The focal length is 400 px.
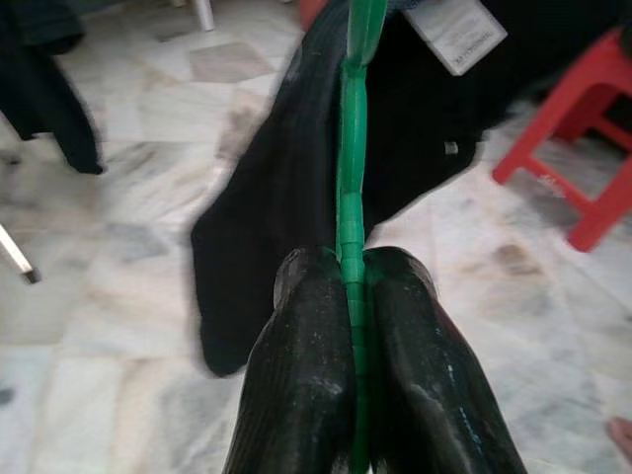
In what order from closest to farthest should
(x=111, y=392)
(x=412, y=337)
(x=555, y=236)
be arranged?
1. (x=412, y=337)
2. (x=111, y=392)
3. (x=555, y=236)

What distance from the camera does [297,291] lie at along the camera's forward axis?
70mm

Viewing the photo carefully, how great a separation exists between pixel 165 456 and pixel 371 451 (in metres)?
0.828

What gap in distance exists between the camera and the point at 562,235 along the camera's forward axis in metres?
1.080

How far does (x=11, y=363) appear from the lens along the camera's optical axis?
809 mm

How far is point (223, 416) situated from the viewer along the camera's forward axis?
0.781m

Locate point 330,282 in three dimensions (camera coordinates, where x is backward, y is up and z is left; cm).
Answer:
(-7.3, -0.8, -0.1)

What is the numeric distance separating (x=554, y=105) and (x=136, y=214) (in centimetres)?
107.0

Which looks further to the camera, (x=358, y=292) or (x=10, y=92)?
(x=10, y=92)

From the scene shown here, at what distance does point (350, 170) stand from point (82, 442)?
2.923ft

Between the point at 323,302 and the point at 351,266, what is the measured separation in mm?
20

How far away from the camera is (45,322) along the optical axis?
2.791ft

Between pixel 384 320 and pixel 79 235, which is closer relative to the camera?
pixel 384 320

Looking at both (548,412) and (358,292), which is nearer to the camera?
(358,292)

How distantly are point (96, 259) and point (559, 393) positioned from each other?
1.081m

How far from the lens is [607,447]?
0.789 meters

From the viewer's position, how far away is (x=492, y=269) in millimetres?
1004

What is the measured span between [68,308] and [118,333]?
0.440ft

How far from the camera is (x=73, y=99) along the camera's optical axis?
2.749 feet

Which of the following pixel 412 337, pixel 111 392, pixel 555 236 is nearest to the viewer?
pixel 412 337

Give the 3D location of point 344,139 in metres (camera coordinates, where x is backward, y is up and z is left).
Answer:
(-0.103, 0.026, -0.006)

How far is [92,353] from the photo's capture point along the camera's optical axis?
0.826 meters

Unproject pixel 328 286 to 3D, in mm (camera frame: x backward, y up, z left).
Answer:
(-71, -9, -1)
